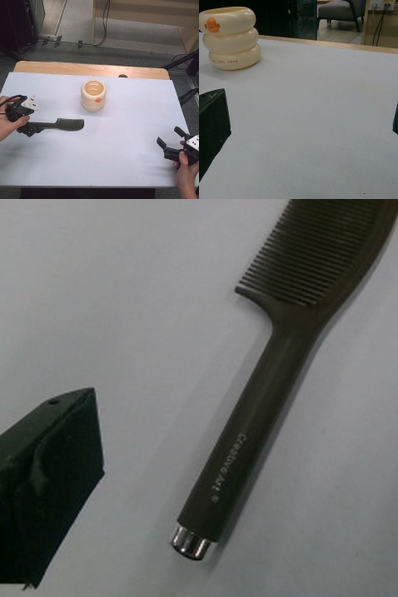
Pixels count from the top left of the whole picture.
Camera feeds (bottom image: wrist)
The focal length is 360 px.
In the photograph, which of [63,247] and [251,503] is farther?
[63,247]

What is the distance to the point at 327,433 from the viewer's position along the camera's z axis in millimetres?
158

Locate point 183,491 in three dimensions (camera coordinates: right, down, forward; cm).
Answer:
(-0.7, 4.3, 16.5)

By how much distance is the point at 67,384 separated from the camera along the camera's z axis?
0.186 m

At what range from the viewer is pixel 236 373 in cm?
17.0

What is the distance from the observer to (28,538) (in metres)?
0.067

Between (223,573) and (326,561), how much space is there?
45mm

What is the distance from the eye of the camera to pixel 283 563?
0.499 feet

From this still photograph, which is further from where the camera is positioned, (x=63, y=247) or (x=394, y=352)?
(x=63, y=247)

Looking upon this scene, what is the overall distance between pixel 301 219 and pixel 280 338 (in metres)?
0.065

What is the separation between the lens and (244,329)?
0.174 meters

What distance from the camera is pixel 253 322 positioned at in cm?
17.3

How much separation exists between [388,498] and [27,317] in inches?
7.81

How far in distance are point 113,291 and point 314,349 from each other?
10.7 centimetres

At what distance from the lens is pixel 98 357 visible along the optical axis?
0.608ft

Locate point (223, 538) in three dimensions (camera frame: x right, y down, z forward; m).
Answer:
(0.011, 0.062, 0.159)
